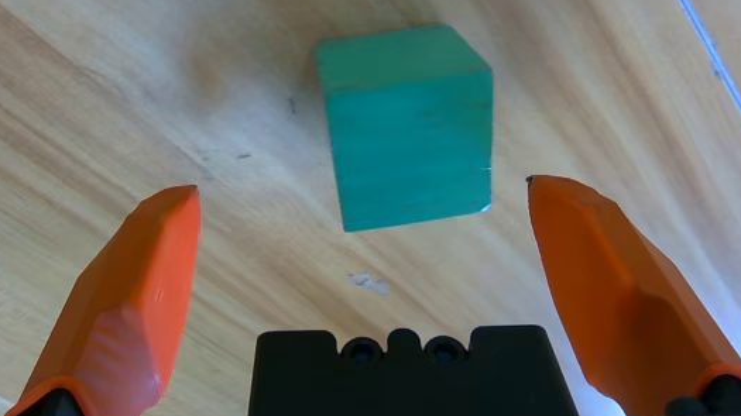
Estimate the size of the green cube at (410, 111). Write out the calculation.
Actual span ~ 5.4 cm
Opposite edges: (398, 31), (427, 221)
Span in pixels = sqrt((427 - 398)**2 + (221 - 31)**2) = 192 px
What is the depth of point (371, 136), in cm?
13.4
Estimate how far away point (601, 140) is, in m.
0.189
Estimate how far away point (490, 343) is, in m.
0.069
